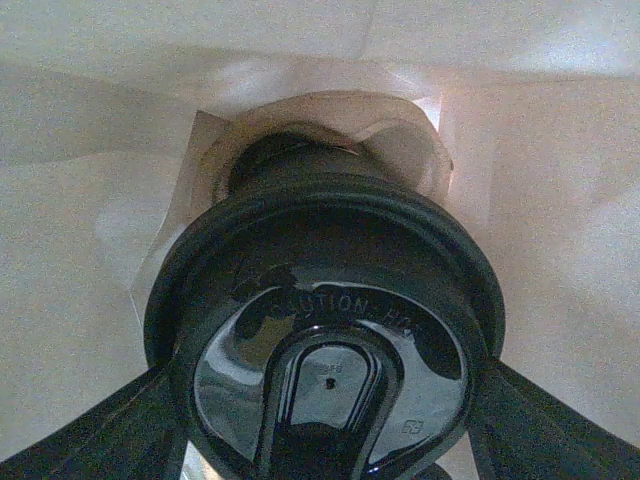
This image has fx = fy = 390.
Q1. Say the depth of the surface at 245,271. Give it in meters.
A1. ~0.076 meters

Q2. depth from camera for the surface at 195,268
Give it in meters.
A2. ~0.089 meters

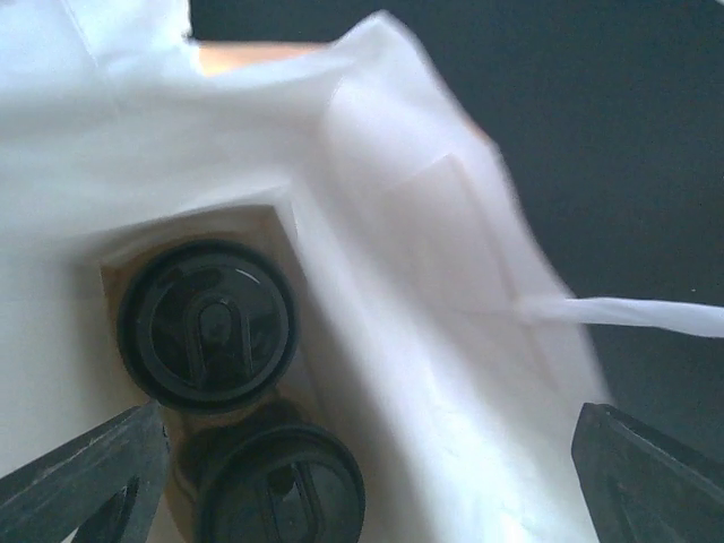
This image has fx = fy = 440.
Q3. Say the depth of the surface at 596,468. Give it in meters.
A3. ~0.085 meters

Q4. depth from camera for the surface at 100,434
Give it in meters.
A4. ~0.075 meters

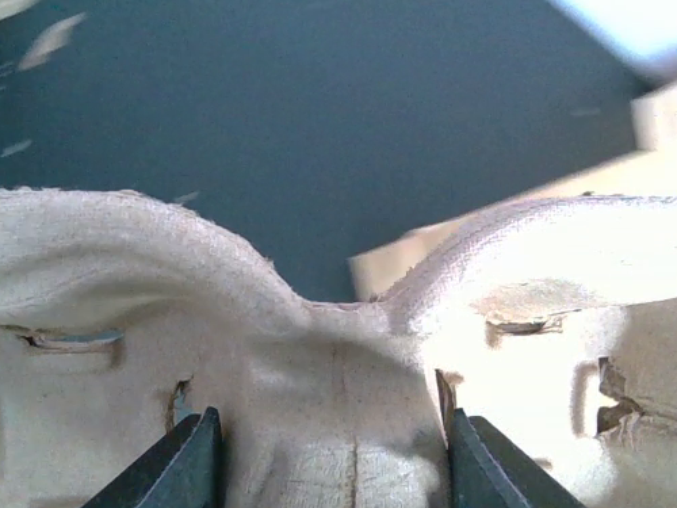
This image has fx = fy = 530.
Q5. Say the depth of the surface at 549,499. Give it in meters.
A5. ~0.062 meters

Q6. depth from camera for the surface at 523,286
Give it in meters.
A6. ~0.093 meters

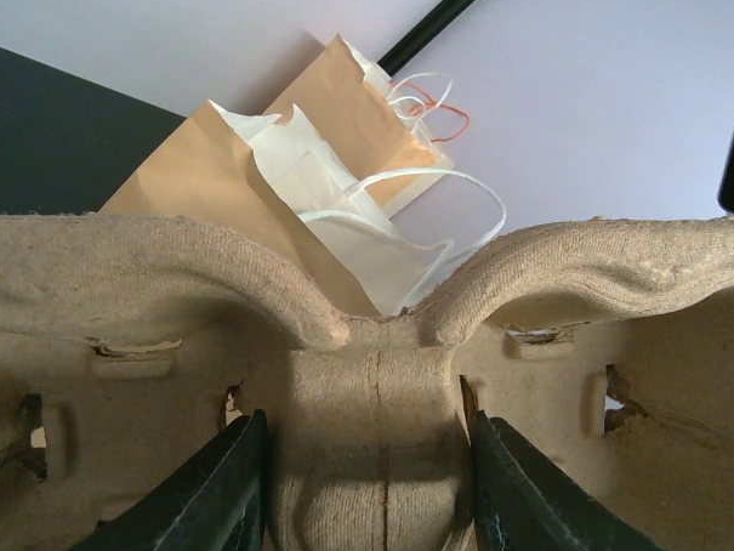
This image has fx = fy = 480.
Q7. Say the depth of the surface at 205,157. Give it in meters.
A7. ~0.209 meters

Q8. depth from camera for the surface at 108,415
Give it in meters.
A8. ~0.100 meters

